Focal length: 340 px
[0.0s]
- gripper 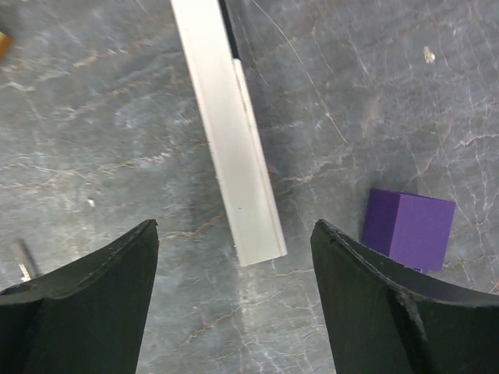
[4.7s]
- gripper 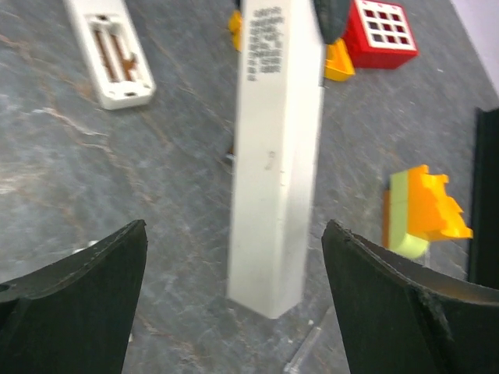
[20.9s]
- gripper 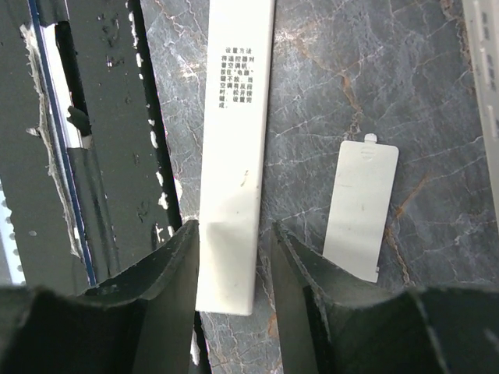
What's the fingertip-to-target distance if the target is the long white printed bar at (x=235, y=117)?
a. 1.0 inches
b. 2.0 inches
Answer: b
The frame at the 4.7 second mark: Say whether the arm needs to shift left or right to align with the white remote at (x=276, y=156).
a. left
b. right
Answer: b
